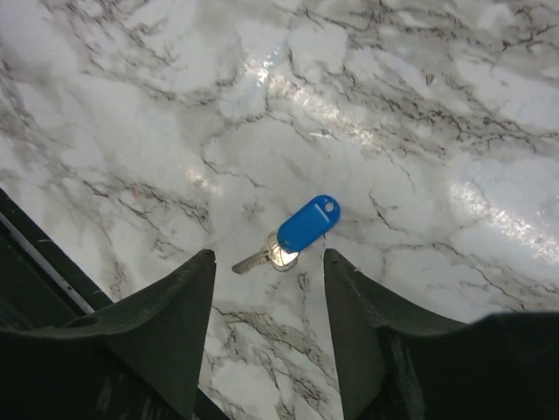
Q1. From the camera, how far is pixel (319,345)?
A: 0.235 m
B: 0.163 m
A1. A

Q2. distance camera pixel (88,13)
A: 0.967 m
B: 0.287 m
C: 0.645 m
D: 0.431 m
A2. B

Q3. By how much does the camera's distance to pixel (203,26) exceed its distance to pixel (364,374)?
A: 0.178 m
B: 0.375 m
C: 0.084 m
A3. A

